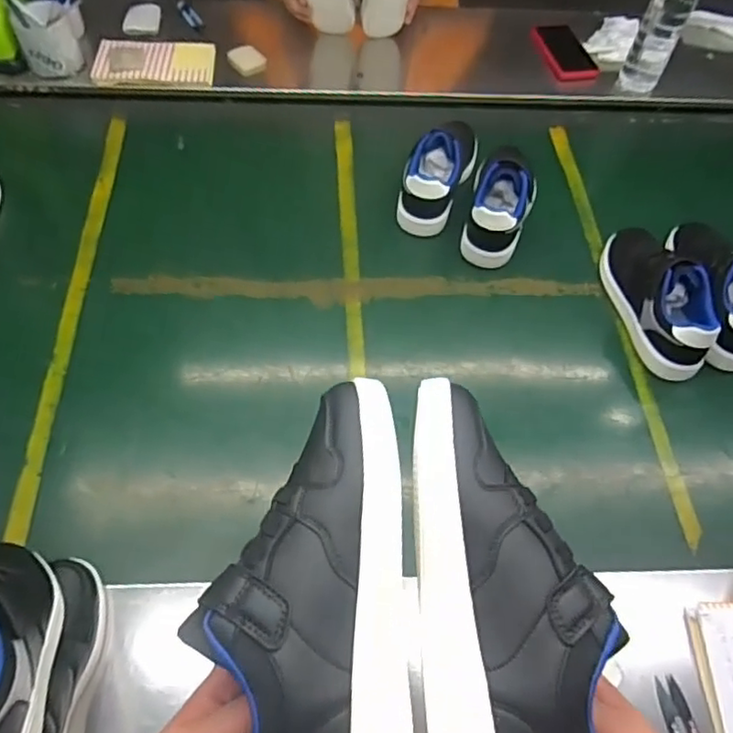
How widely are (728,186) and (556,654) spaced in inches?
37.85

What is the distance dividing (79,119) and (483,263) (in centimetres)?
76.9

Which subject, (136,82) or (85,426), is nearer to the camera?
(85,426)

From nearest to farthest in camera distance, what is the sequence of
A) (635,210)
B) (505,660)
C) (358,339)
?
(505,660)
(358,339)
(635,210)

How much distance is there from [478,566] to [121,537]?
431 mm

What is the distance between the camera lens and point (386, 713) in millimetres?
273

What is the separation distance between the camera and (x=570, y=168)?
95.4cm

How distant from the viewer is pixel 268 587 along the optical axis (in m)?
0.289

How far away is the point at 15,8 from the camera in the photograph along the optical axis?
0.929m

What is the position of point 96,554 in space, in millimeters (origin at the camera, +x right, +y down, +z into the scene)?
(-259, 180, 597)

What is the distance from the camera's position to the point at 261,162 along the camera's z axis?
3.112ft

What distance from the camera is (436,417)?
34.2cm

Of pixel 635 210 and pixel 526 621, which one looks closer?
pixel 526 621

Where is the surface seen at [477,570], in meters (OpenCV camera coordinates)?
(0.054, 0.099, 0.303)

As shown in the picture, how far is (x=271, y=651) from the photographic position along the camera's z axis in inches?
10.73

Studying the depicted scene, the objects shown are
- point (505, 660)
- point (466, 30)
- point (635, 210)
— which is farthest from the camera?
point (466, 30)

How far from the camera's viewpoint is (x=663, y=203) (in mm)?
1053

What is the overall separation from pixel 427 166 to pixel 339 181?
137mm

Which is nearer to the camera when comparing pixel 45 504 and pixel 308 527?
pixel 308 527

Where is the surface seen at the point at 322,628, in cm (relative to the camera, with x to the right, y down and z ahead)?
(-2.0, 11.9, 28.3)

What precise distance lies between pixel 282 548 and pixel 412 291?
22.05 inches

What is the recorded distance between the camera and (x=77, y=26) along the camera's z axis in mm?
978

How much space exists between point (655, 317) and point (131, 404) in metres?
0.619
